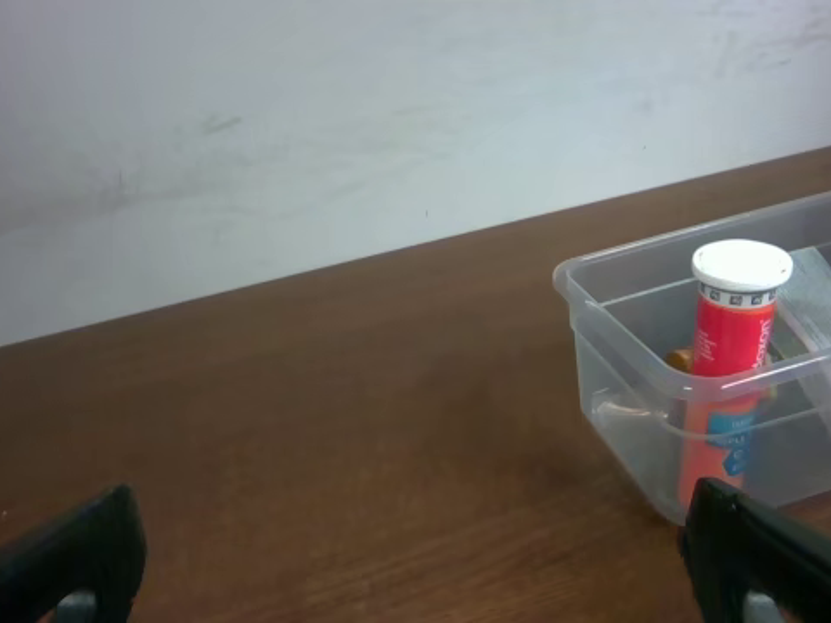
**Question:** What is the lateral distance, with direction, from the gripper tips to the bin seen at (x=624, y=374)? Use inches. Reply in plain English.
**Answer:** The side offset from the fingertips to the bin seen at (x=624, y=374) works out to 3.9 in right.

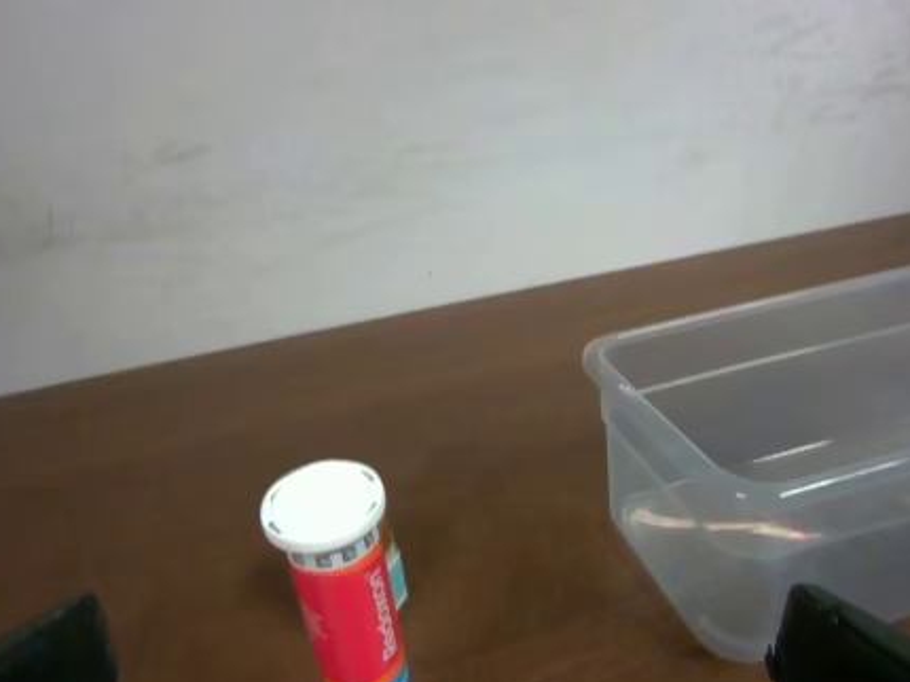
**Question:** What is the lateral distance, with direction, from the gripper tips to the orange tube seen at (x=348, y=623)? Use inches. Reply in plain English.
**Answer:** The side offset from the fingertips to the orange tube seen at (x=348, y=623) works out to 1.1 in left.

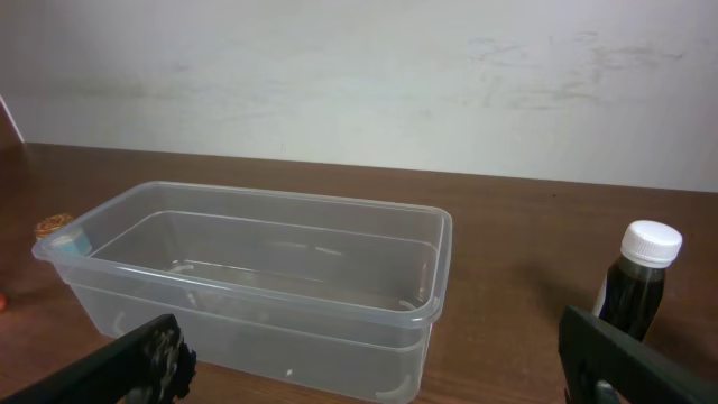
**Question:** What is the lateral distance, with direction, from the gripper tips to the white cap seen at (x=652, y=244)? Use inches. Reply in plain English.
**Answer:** The side offset from the fingertips to the white cap seen at (x=652, y=244) works out to 7.8 in right.

